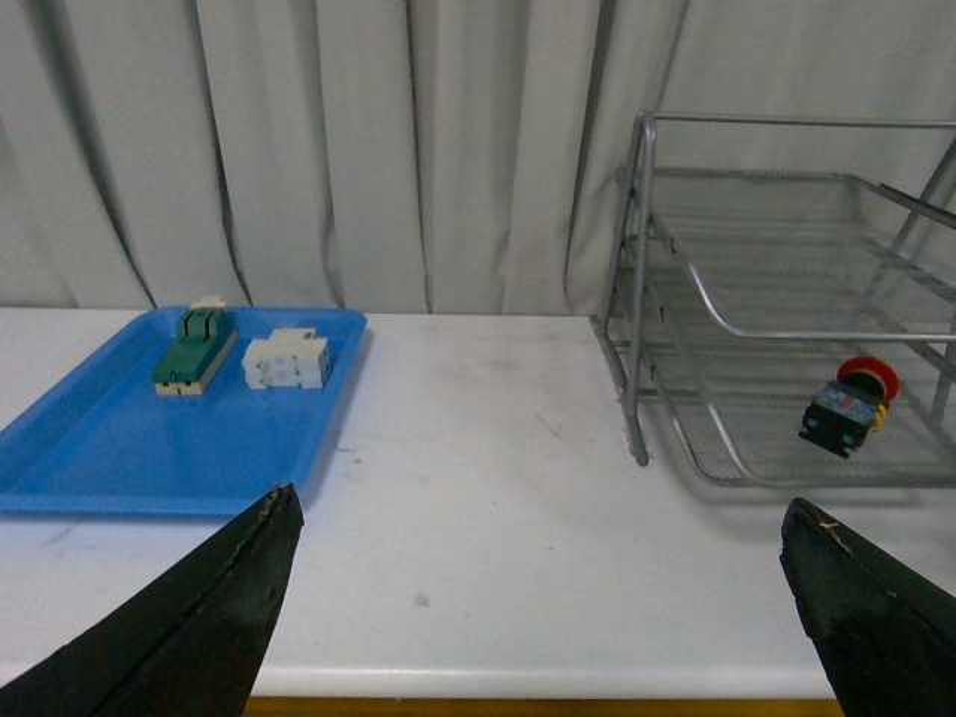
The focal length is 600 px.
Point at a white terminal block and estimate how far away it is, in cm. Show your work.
Pixel: (286, 360)
Edges: (244, 358), (329, 358)
Apparent span = 329 - 244 = 85 px
Actual span ~ 8.3 cm
Distance from the camera = focal length * actual span / apparent span = 600 * 8.3 / 85 = 58.6 cm
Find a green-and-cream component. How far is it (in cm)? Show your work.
Pixel: (196, 356)
Edges: (175, 338), (219, 366)
Apparent span = sqrt((219 - 175)**2 + (366 - 338)**2) = 52 px
Actual span ~ 5.6 cm
Distance from the camera = focal length * actual span / apparent span = 600 * 5.6 / 52 = 64.6 cm
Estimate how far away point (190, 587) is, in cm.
7.3
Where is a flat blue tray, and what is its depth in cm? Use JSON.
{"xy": [91, 450], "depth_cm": 51.5}
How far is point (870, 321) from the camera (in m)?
0.611
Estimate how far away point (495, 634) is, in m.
0.374
